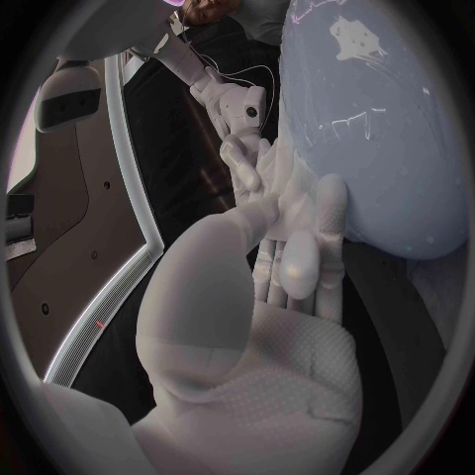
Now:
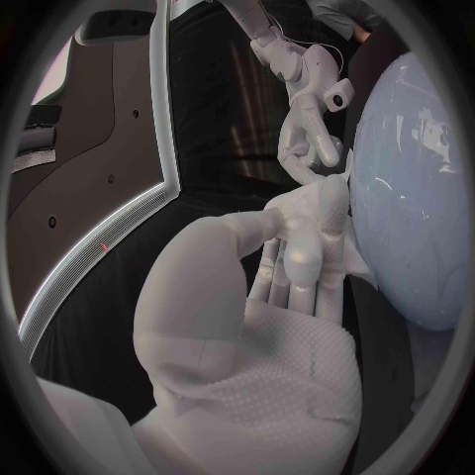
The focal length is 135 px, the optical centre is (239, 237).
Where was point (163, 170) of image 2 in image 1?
[144, 232]
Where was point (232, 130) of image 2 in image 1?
[201, 172]
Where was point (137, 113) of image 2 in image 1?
[108, 184]
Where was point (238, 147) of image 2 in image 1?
[211, 186]
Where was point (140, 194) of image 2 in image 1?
[125, 262]
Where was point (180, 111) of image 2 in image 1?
[148, 170]
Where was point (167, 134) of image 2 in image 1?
[141, 196]
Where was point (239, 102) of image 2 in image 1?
[200, 145]
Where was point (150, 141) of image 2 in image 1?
[126, 207]
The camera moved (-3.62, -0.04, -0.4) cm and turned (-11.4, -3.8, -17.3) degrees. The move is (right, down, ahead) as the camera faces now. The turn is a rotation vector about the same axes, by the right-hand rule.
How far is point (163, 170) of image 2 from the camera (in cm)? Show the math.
Match in image 1: (144, 232)
Lens distortion: too large to triangulate
Estimated depth: about 127.1 cm
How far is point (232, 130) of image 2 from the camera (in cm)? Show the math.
Match in image 1: (201, 172)
Lens distortion: too large to triangulate
Estimated depth: about 99.2 cm
